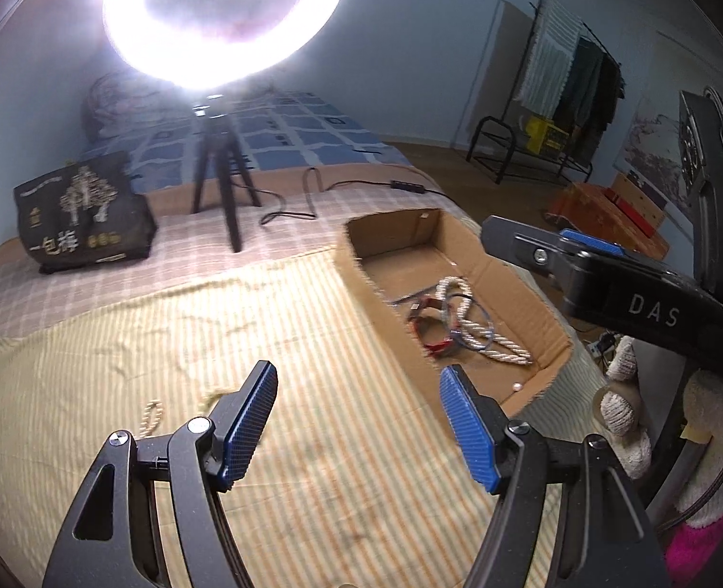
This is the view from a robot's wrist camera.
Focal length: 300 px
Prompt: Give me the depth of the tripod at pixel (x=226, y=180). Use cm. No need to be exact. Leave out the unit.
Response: 32

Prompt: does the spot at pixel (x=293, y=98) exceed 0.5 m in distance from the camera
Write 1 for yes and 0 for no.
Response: 1

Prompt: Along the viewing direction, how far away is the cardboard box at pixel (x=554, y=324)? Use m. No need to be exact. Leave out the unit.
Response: 0.28

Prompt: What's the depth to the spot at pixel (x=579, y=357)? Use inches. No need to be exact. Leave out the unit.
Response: 13

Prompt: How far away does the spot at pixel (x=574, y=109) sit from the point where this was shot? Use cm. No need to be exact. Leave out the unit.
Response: 142

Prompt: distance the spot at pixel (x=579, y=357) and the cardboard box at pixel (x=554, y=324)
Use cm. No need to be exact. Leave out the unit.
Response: 13

